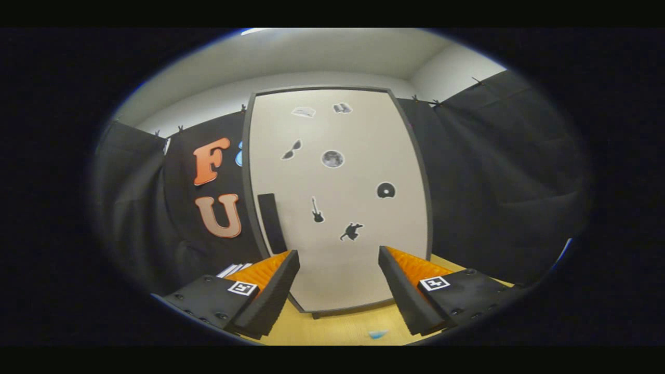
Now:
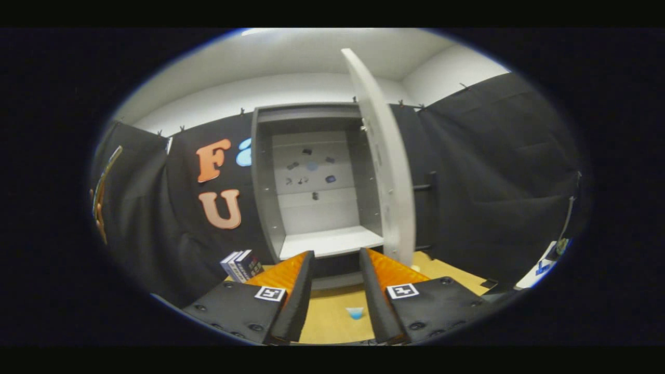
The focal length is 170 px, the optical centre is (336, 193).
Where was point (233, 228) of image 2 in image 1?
[232, 237]
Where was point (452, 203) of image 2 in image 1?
[475, 206]
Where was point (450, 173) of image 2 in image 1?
[471, 173]
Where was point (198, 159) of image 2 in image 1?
[195, 160]
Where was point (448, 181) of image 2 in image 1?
[470, 181]
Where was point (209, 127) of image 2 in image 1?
[208, 126]
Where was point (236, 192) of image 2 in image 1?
[234, 197]
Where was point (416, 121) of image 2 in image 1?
[432, 117]
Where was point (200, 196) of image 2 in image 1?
[197, 201]
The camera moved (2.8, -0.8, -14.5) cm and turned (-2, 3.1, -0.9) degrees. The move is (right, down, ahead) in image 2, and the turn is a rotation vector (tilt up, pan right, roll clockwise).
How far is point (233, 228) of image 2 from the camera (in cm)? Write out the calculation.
Match in image 1: (232, 237)
Lens distortion: too large to triangulate
Depth by eye ≈ 91.8 cm
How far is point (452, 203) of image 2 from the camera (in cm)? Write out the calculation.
Match in image 1: (475, 206)
Lens distortion: too large to triangulate
Depth by eye ≈ 113.0 cm
